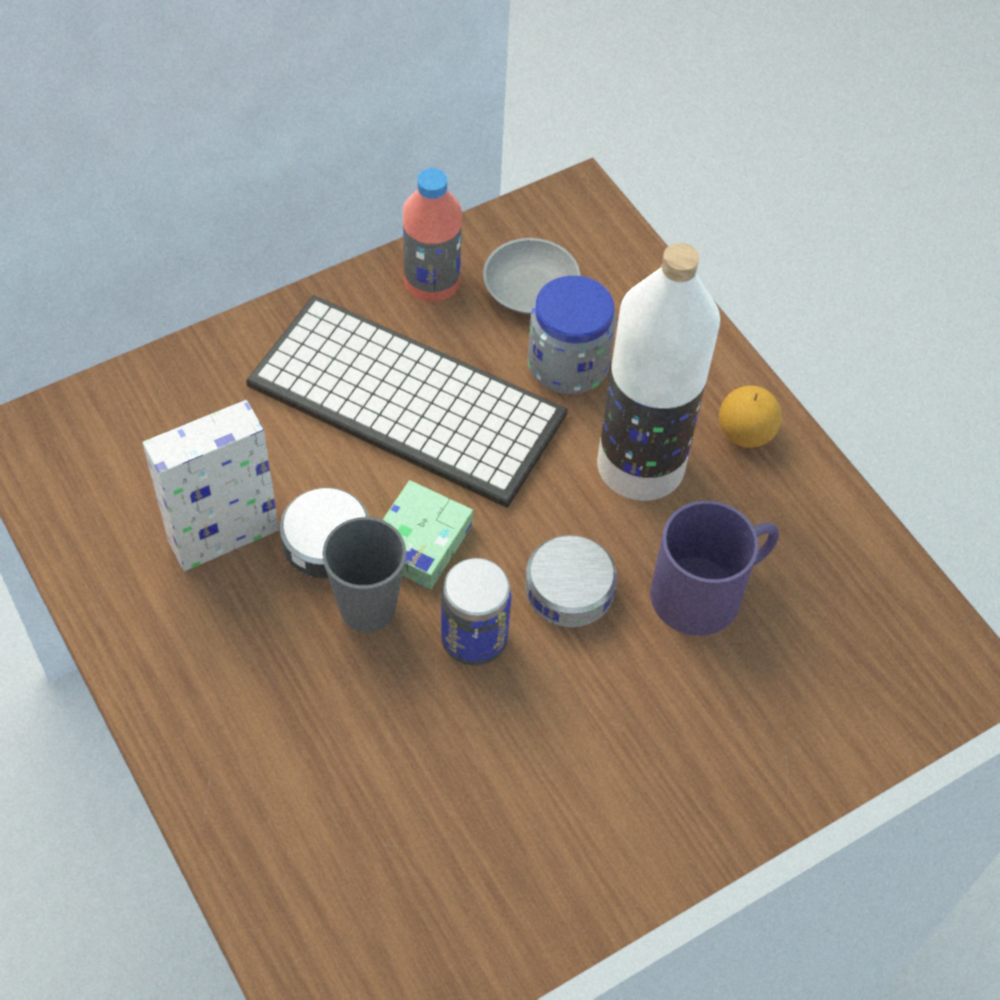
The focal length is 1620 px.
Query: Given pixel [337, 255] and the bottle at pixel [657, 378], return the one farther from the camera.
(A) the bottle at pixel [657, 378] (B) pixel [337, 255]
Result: B
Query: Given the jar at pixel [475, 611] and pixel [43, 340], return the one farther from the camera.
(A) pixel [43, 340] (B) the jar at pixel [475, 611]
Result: A
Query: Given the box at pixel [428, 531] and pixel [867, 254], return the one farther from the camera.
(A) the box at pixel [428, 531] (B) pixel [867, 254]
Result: B
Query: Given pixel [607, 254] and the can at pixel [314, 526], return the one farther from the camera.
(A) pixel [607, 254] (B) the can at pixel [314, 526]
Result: A
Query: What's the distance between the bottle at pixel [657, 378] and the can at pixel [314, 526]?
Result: 0.4 m
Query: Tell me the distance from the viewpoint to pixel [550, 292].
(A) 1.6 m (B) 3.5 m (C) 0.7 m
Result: A
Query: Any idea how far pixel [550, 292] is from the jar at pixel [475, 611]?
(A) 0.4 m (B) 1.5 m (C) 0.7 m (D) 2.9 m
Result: A
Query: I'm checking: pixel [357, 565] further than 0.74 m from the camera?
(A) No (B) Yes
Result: B
